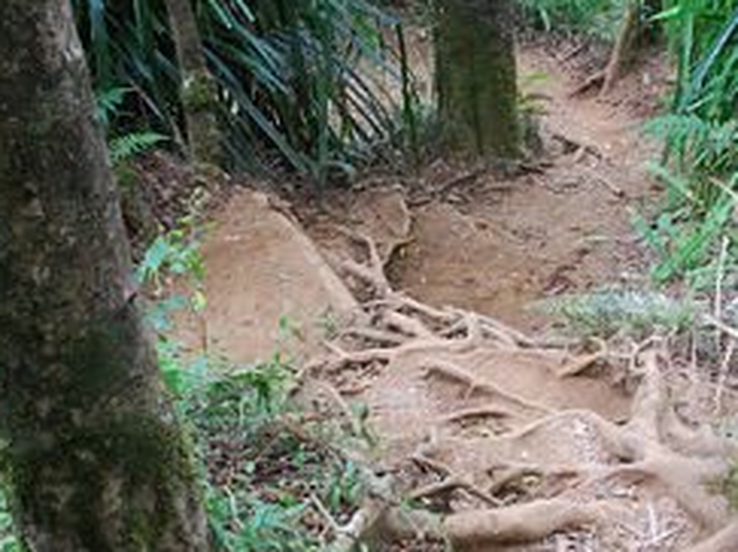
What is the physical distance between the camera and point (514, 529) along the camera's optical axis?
373cm

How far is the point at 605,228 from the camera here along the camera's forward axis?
634 cm

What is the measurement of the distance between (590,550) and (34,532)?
5.78 feet

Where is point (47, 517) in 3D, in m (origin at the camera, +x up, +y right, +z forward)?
(-0.45, -0.59, 2.48)

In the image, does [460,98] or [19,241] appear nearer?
[19,241]

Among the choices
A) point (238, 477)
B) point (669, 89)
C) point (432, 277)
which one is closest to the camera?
point (238, 477)

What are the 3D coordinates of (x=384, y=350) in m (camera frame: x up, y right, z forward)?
(-0.28, 0.06, 4.89)

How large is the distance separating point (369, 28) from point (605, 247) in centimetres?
168

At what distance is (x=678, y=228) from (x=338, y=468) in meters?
2.66

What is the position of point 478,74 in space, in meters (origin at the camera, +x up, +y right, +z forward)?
(1.07, 0.59, 6.93)

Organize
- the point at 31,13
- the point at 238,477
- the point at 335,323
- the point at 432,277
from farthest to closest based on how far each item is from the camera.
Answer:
the point at 432,277 > the point at 335,323 > the point at 238,477 > the point at 31,13

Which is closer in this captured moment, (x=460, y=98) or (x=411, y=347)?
(x=411, y=347)

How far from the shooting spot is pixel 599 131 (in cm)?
810

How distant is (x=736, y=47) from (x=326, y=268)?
2.56m

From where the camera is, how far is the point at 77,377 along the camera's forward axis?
2373 millimetres

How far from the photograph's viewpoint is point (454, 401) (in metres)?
4.60

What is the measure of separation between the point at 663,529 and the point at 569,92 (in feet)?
19.0

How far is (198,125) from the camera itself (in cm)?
566

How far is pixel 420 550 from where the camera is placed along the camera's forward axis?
3626 mm

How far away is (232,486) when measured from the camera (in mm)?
3504

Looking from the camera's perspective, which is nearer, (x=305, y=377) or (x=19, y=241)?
(x=19, y=241)

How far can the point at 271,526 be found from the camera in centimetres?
315

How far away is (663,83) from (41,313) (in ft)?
22.5
